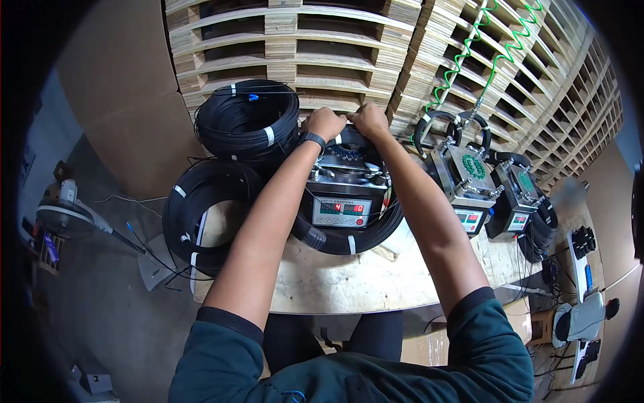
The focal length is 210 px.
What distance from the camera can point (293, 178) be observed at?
1.026ft

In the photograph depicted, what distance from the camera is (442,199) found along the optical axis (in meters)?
0.29

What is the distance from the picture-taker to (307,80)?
2.586 feet

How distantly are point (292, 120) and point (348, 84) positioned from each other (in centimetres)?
43.8

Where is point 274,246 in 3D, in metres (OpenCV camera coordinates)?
(-0.079, 0.046, 0.267)

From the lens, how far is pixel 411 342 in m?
0.67

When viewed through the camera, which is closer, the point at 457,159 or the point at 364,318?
the point at 457,159

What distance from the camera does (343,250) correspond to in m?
0.54

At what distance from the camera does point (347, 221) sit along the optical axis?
57.1cm

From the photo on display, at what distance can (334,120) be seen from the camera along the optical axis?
419mm

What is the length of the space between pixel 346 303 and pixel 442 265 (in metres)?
0.40

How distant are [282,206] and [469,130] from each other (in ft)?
3.99

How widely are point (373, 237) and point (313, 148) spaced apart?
0.30 m

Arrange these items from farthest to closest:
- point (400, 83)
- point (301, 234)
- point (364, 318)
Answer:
point (400, 83)
point (364, 318)
point (301, 234)

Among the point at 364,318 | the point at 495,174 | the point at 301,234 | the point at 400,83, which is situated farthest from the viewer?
the point at 400,83

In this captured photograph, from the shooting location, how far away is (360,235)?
0.56 meters

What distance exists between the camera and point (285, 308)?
548 millimetres

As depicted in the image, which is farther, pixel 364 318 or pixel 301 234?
pixel 364 318

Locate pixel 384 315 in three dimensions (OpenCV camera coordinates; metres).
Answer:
(0.177, 0.361, 0.644)

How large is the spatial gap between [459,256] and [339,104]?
91.1 centimetres

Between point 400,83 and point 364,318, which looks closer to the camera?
point 364,318

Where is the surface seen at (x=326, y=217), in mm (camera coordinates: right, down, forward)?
(-19, 15, 560)

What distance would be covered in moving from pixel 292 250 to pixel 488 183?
2.265 feet
